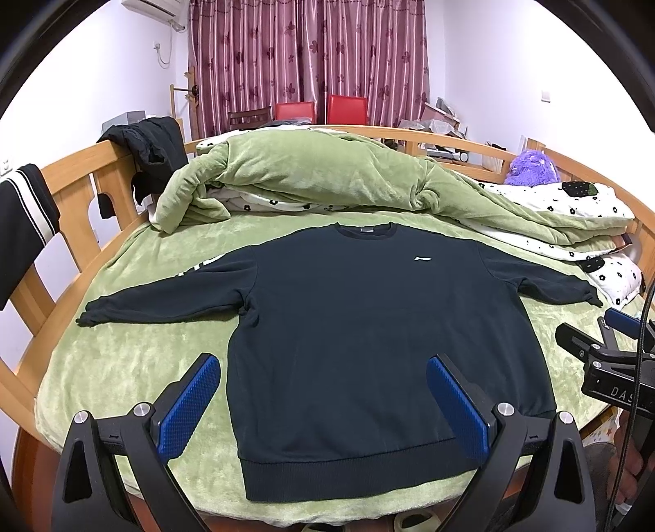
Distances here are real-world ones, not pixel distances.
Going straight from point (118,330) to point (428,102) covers 114.7in.
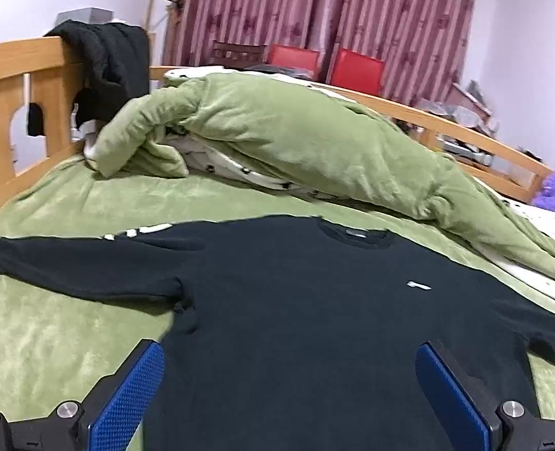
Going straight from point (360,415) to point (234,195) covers 22.1in.
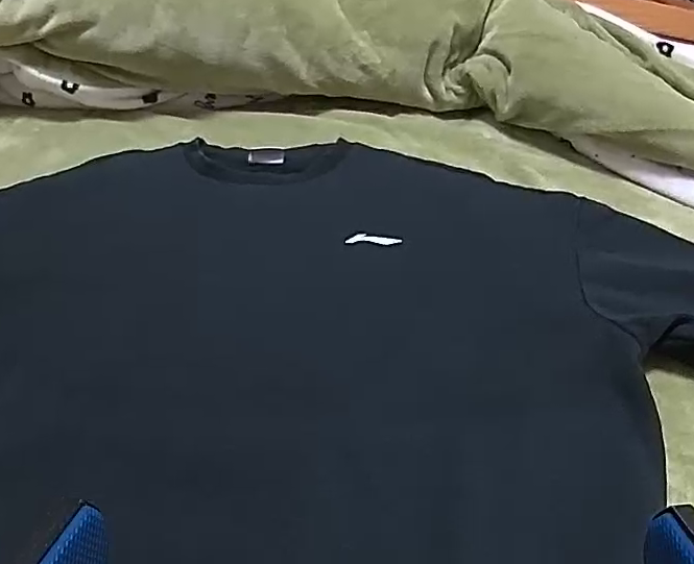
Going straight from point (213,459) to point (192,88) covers 20.8in.
